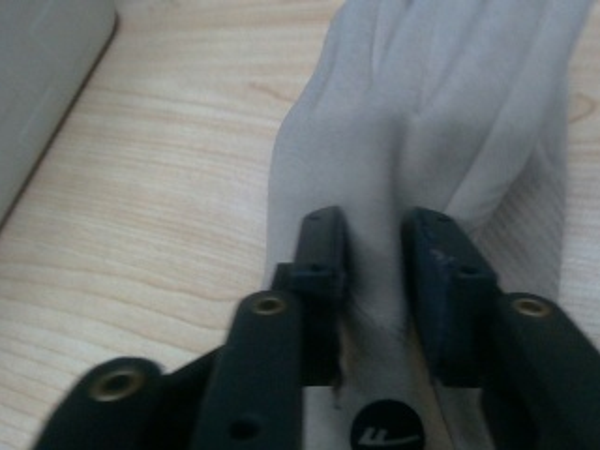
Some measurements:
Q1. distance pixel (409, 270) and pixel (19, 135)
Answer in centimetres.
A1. 19.3 centimetres

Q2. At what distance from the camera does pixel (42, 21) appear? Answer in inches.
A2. 7.8 inches

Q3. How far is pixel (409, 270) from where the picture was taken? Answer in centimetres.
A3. 9.5 centimetres

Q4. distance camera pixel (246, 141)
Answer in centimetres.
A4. 17.8 centimetres

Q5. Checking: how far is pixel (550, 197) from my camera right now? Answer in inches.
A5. 4.2 inches

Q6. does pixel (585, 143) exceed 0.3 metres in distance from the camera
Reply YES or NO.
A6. NO

